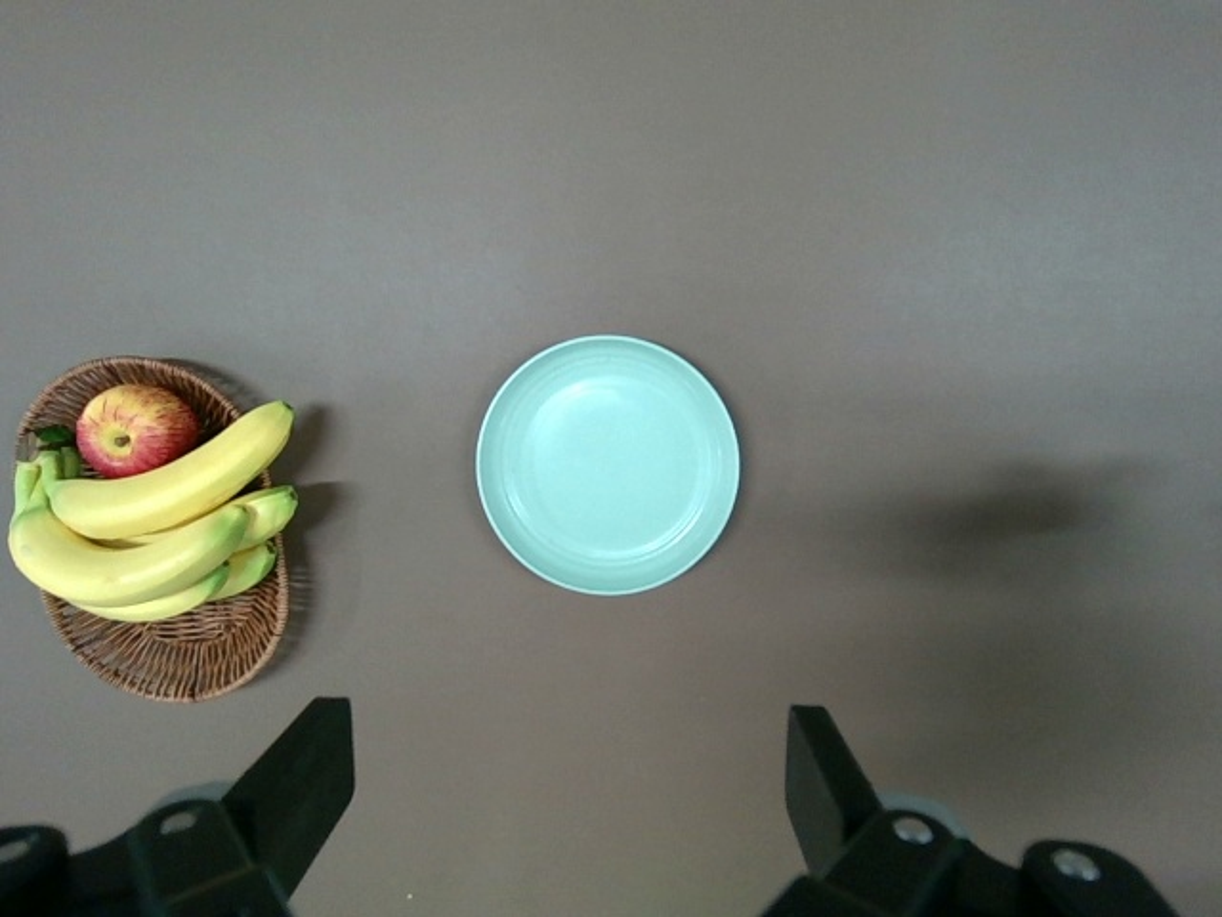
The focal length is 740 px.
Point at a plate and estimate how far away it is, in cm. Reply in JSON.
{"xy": [608, 444], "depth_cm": 57.5}
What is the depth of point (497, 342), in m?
0.570
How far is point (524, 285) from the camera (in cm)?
56.2
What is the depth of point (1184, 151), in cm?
52.5
